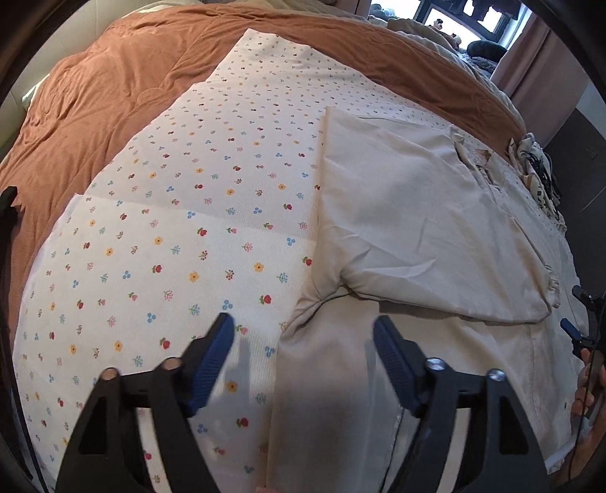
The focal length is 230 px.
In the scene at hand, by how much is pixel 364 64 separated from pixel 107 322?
63.1 centimetres

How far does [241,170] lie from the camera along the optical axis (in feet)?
0.677

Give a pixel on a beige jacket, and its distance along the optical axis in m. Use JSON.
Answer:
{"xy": [416, 212], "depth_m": 0.217}

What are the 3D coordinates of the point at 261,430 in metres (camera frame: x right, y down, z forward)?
(-0.023, 0.104, 0.110)

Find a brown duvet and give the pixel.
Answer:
(113,94)

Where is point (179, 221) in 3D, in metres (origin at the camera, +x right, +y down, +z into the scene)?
(-0.095, -0.028, 0.165)

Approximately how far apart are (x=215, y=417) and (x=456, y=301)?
0.669 feet

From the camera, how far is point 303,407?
10.9 centimetres

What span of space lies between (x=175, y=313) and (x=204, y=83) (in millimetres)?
366

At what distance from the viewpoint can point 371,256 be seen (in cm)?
16.2

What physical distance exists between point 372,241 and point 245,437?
166 millimetres

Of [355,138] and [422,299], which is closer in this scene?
[422,299]

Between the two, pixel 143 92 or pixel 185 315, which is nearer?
pixel 185 315

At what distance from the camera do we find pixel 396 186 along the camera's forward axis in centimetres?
22.8

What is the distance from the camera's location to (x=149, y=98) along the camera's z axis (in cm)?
25.7

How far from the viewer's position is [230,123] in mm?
243

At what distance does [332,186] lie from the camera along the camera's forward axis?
201 mm

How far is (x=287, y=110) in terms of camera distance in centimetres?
28.5

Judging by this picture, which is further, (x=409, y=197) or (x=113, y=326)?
(x=409, y=197)
